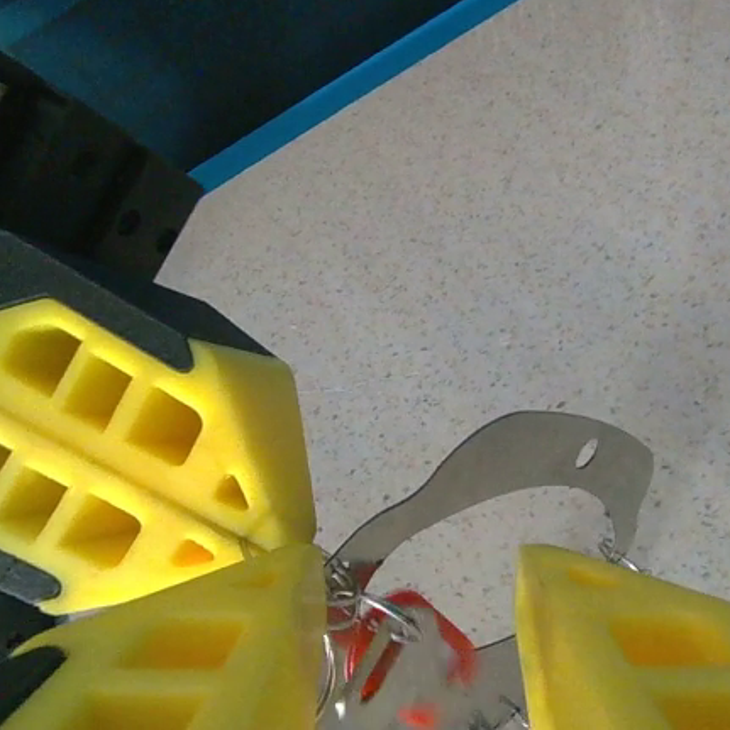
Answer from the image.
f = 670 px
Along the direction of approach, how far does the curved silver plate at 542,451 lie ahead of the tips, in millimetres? 49 millimetres.
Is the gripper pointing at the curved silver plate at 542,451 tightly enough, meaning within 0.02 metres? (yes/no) No.
